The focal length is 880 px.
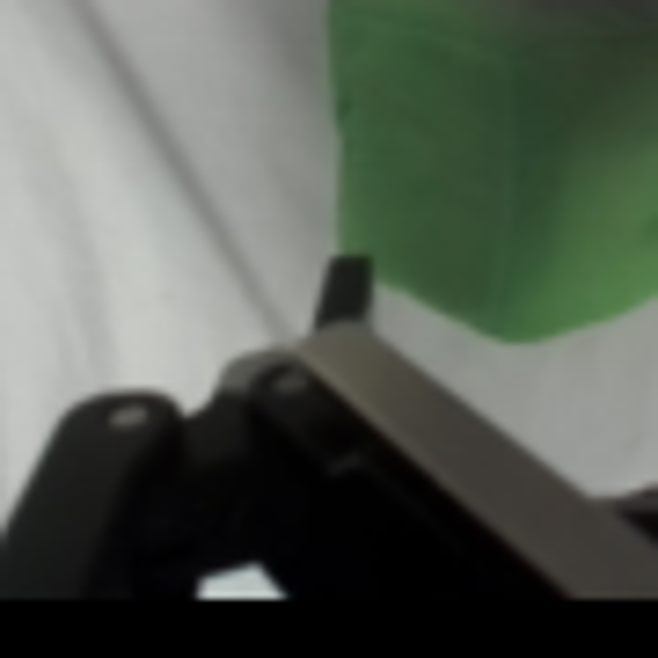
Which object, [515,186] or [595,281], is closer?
[515,186]

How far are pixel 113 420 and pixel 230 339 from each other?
0.176m

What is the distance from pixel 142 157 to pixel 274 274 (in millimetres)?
51

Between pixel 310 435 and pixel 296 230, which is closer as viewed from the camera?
pixel 310 435

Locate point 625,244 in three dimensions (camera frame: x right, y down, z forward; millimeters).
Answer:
(76, -21, 222)

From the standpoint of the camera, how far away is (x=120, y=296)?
27.9cm

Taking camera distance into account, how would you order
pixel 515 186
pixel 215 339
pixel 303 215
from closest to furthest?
pixel 515 186, pixel 303 215, pixel 215 339

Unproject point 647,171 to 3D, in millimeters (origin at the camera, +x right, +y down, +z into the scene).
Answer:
(80, -38, 212)

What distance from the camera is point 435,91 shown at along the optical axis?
0.203 m

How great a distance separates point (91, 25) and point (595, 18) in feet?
0.435

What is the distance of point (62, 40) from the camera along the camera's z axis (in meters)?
0.237

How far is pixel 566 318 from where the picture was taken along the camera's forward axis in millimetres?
226

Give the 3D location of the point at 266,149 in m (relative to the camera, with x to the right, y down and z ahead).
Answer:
(-0.018, -0.050, 0.246)

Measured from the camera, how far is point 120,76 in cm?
24.0

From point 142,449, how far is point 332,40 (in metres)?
0.153

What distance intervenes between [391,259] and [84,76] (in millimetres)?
98

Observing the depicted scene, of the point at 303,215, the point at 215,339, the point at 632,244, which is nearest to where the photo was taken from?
the point at 632,244

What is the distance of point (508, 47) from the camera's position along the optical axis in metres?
0.188

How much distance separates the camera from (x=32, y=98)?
0.811 feet

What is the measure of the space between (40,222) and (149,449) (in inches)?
7.22

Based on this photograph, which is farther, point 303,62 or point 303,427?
point 303,62

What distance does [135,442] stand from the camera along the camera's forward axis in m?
0.103

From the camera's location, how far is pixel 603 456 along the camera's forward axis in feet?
0.957
